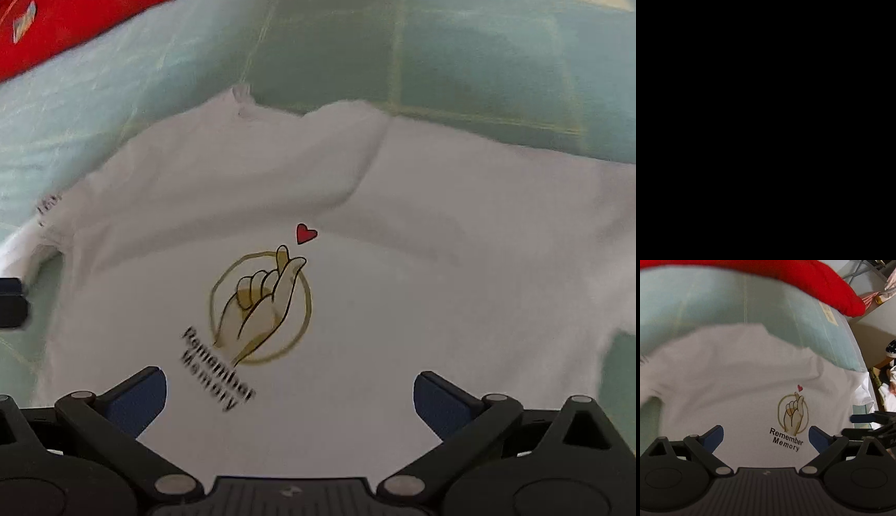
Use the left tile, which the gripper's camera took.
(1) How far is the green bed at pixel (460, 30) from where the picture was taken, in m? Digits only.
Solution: 0.302
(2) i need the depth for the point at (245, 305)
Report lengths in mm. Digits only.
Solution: 263
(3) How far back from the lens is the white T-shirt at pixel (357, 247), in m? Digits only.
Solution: 0.251
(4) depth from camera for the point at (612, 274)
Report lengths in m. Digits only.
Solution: 0.194
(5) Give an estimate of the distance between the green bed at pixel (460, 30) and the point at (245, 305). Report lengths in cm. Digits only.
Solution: 30.9
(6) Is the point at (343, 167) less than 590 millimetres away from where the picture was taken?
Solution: yes
